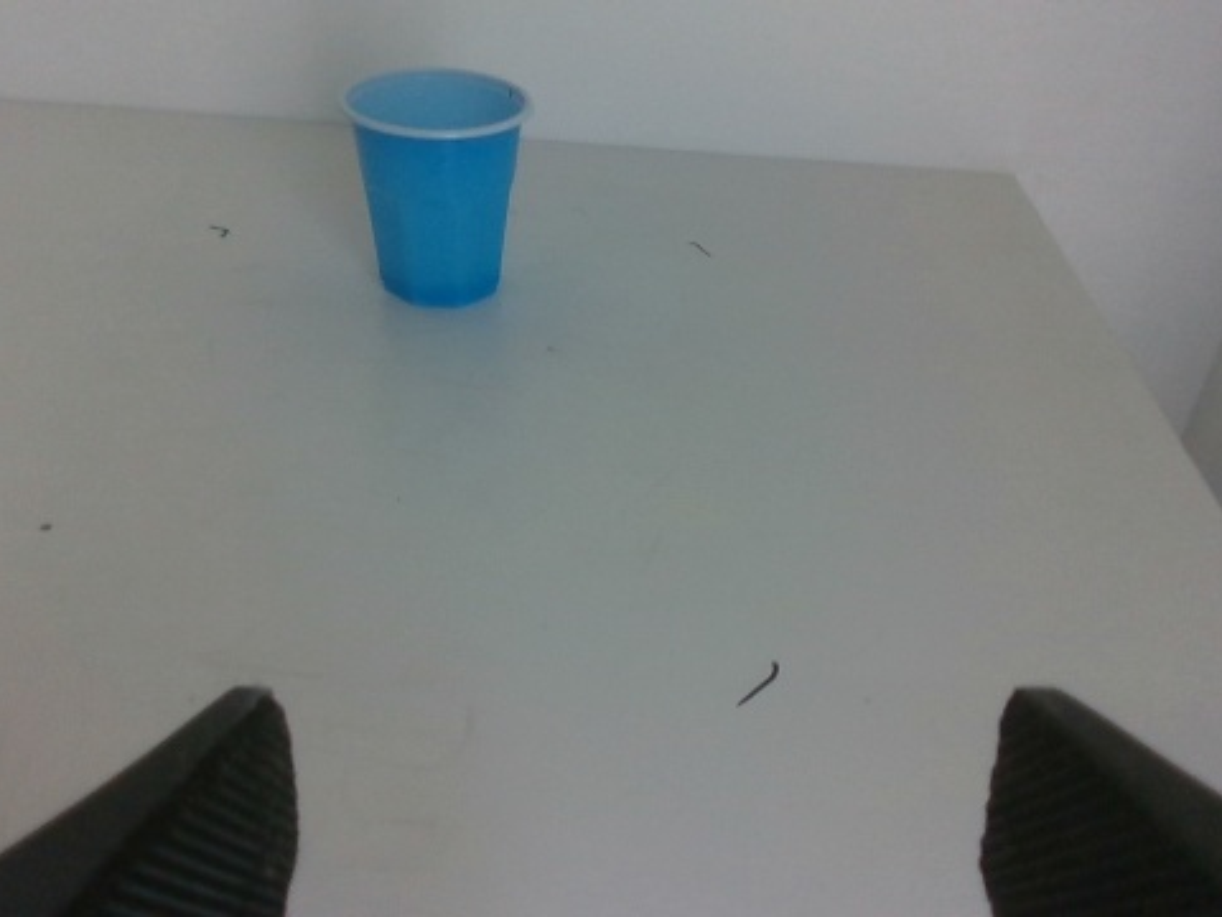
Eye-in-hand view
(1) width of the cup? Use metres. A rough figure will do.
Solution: Approximately 0.06 m.
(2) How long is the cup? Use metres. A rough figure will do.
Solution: Approximately 0.10 m.
